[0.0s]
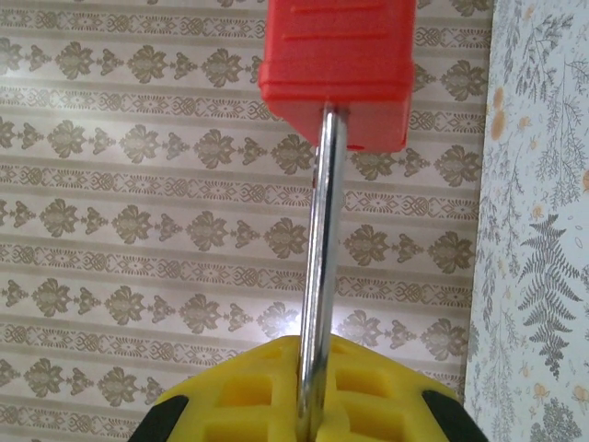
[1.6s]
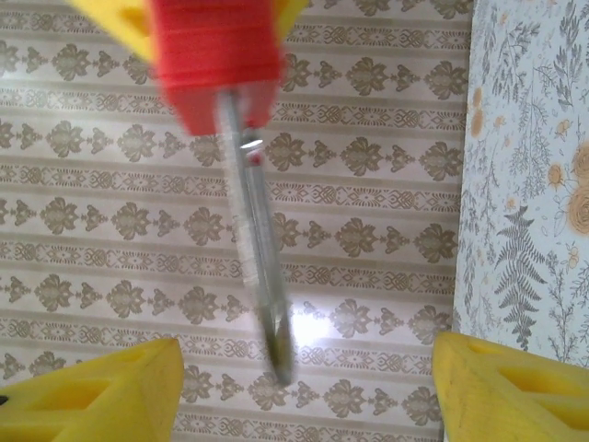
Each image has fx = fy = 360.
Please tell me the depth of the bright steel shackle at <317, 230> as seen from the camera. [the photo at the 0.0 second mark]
approximately 0.061 m
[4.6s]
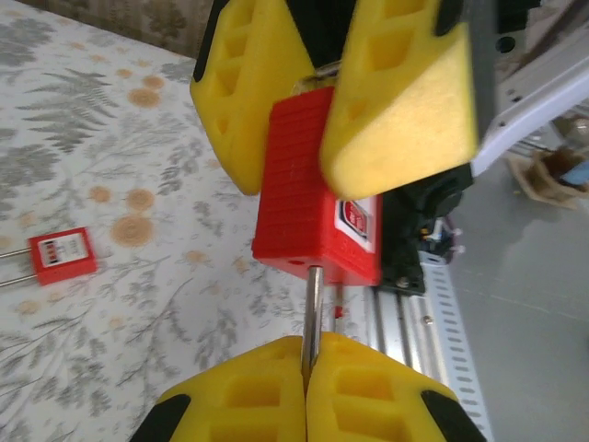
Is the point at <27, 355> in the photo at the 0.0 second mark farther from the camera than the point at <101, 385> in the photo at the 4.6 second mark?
yes
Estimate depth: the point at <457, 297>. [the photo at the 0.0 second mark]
approximately 0.577 m
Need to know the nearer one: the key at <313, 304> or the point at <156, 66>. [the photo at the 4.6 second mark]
the key at <313, 304>
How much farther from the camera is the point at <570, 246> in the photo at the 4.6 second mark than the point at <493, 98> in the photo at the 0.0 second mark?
0.088 m
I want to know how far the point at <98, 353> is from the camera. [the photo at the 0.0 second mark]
approximately 0.624 m
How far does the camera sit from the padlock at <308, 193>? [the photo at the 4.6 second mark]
approximately 0.080 m
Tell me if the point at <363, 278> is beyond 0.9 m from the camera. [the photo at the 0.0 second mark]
no
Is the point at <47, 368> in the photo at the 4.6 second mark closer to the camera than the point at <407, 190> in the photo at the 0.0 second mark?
yes
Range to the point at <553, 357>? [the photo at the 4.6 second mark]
approximately 0.441 m
